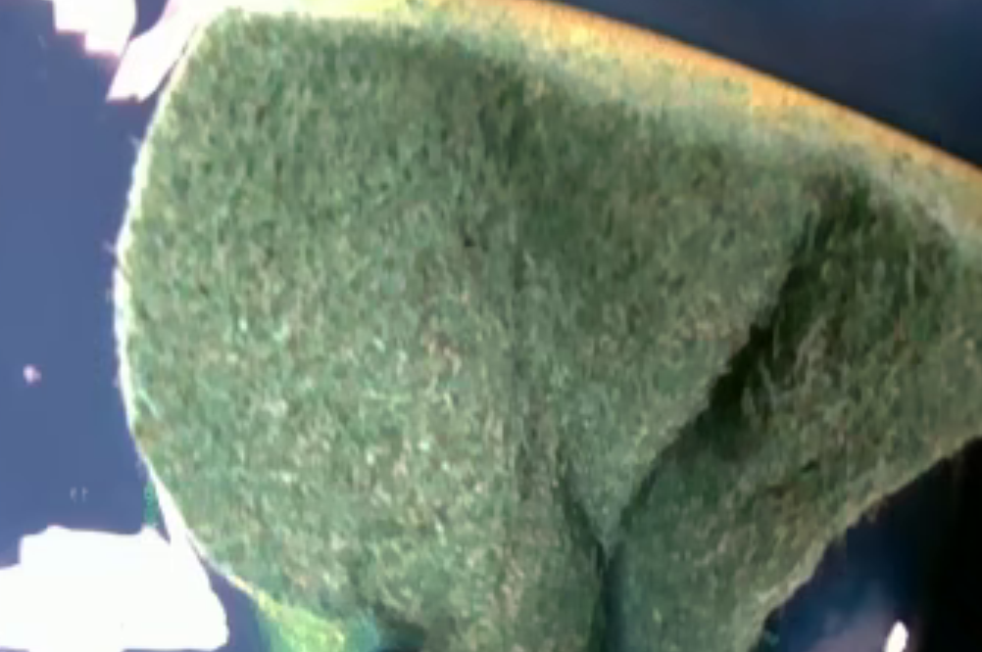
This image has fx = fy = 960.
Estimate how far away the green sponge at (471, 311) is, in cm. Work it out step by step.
Actual span ≈ 6.9 cm
Opposite edges: (169, 69), (806, 580)
Span in the image = sqrt((806 - 169)^2 + (580 - 69)^2) = 817 px
Distance from the camera = focal length * actual span / span in the image = 960 * 6.9 / 817 = 8.1 cm
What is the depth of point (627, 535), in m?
0.085
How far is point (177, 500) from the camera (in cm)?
8.6
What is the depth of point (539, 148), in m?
0.076
